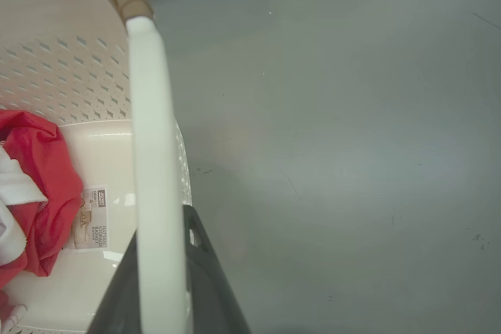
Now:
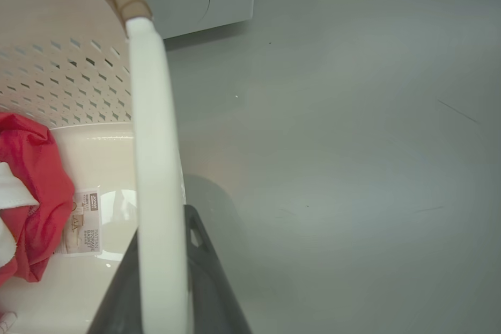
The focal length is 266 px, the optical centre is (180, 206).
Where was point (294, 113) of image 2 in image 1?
[313, 26]
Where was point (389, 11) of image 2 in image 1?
out of view
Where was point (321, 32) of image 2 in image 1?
out of view
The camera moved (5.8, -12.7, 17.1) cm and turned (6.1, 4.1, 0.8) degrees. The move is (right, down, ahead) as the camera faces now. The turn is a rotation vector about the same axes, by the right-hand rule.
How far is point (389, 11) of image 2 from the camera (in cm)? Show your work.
In image 1: out of view, so can't triangulate
Depth ≈ 18.7 cm
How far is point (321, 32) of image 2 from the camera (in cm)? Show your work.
In image 1: out of view, so can't triangulate
Depth ≈ 19.8 cm
